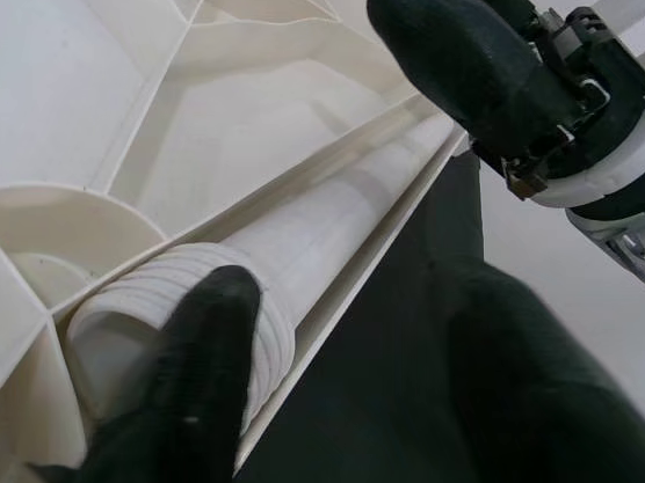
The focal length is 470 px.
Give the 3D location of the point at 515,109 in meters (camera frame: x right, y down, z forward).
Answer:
(0.052, -0.036, 0.128)

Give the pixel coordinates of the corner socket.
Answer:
(62, 229)

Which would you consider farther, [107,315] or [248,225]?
[248,225]

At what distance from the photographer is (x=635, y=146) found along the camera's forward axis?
14.6 cm

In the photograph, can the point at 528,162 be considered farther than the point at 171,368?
Yes

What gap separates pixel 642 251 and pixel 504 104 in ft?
0.337

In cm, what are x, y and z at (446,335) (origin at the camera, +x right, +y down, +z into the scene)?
(2.3, 1.7, 8.8)

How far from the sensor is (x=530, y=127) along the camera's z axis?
13.4 cm

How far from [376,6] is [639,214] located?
0.397ft

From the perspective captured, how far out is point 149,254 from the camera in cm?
10.8

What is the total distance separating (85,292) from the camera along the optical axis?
9.5cm

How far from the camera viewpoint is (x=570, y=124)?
14.1 centimetres

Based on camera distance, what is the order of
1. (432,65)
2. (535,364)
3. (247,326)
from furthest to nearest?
(432,65), (247,326), (535,364)

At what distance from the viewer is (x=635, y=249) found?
0.183 m

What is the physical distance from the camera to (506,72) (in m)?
0.121

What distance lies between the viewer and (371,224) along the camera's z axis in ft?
0.639

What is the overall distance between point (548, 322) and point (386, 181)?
153mm

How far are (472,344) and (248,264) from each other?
6.2cm
